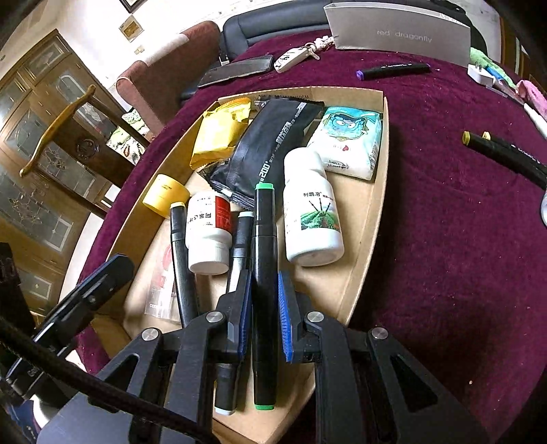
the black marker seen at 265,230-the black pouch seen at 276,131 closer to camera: the black marker
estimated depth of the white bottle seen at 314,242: 10.9 centimeters
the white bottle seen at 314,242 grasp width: 3.2 centimeters
